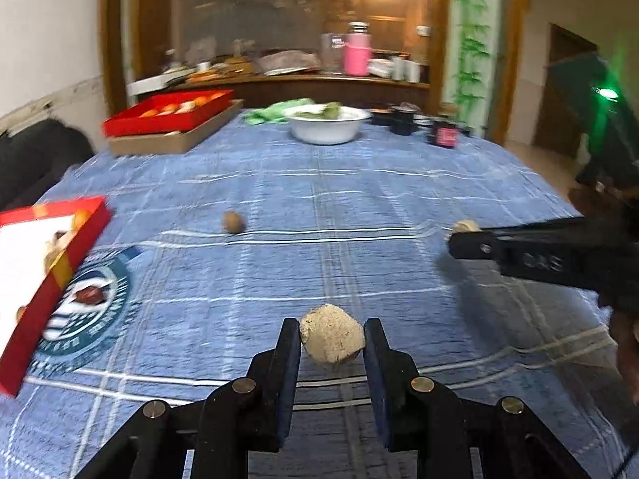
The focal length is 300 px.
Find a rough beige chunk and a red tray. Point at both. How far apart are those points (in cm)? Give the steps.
Rough beige chunk: pixel (330, 333), depth ≈ 11.5 cm
Red tray: pixel (128, 123), depth ≈ 46.6 cm
Difference in the image plane ≈ 49.6 cm
Depth difference = 46.6 - 11.5 = 35.1 cm
Distance = √(difference in the image plane² + depth difference²) = √(49.6² + 35.1²) = 60.8 cm
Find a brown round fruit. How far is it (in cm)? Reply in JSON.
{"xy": [233, 222], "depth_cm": 26.9}
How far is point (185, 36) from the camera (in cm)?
99.5
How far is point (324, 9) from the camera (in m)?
0.831
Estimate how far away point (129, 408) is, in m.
0.132
